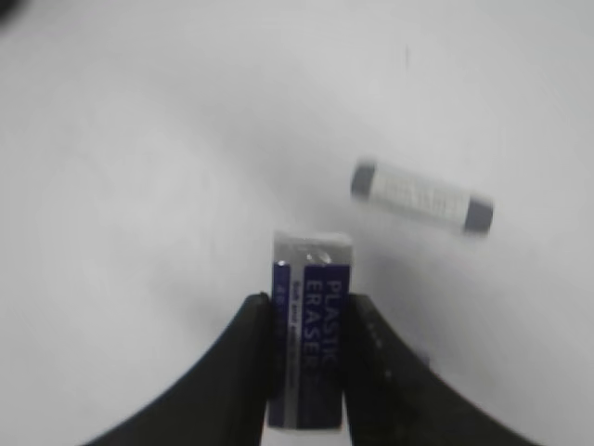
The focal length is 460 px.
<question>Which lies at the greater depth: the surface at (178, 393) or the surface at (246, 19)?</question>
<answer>the surface at (246, 19)</answer>
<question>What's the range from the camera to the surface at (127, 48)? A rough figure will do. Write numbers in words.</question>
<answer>twenty-three centimetres</answer>
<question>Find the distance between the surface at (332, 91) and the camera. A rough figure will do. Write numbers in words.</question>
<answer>twenty-three centimetres</answer>
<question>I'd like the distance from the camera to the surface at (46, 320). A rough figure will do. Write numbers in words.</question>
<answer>twenty-two centimetres</answer>
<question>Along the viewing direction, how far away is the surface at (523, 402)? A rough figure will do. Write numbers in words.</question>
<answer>twenty-two centimetres</answer>
